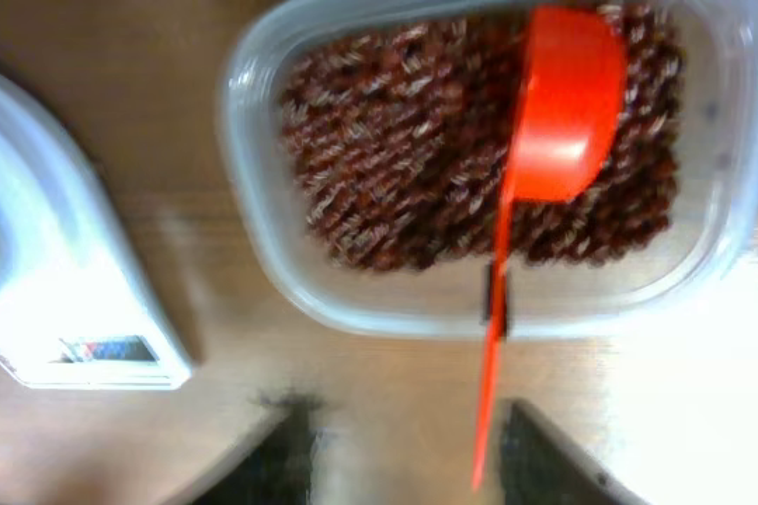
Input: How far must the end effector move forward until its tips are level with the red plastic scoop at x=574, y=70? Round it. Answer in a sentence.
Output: The gripper's remaining advance to be level with the red plastic scoop at x=574, y=70 is 6 cm.
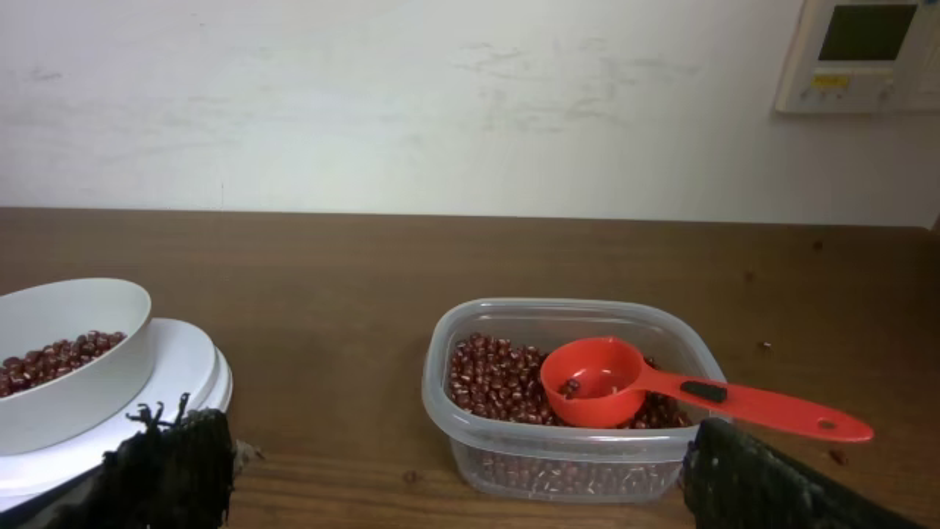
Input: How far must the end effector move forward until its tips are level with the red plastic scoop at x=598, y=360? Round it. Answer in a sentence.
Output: The gripper's remaining advance to be level with the red plastic scoop at x=598, y=360 is 17 cm.
